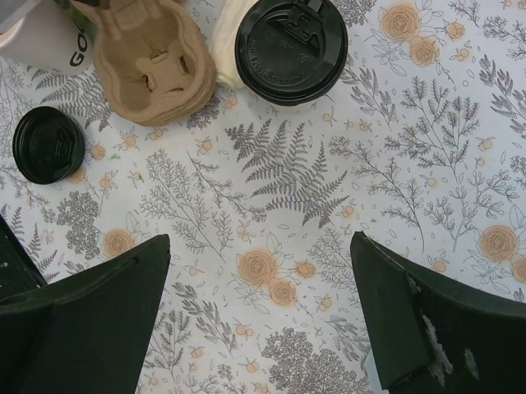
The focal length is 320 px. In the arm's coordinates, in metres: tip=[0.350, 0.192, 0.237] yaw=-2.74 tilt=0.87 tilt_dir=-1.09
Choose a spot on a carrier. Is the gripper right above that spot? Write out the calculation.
Carrier: pixel (156, 61)
Spot straight below the gripper: (281, 215)
Offset right in the image ≈ -0.132 m
Offset up in the image ≈ 0.166 m
Image right, in the arm's axes = (cos(yaw), sin(yaw)) = (cos(-2.74), sin(-2.74)) = (-0.920, -0.391)
Image up, in the arm's axes = (-sin(yaw), cos(yaw)) = (0.391, -0.920)
Move = offset right · image right + offset up · image up = -0.132 · (-0.920, -0.391) + 0.166 · (0.391, -0.920) = (0.186, -0.101) m
Target = tip + move = (0.350, 0.192) + (0.186, -0.101) = (0.536, 0.091) m
Distance to move = √(0.186² + (-0.101)²) = 0.212 m
Lined up (within 0.02 m)? 0.212 ≥ 0.02, so no
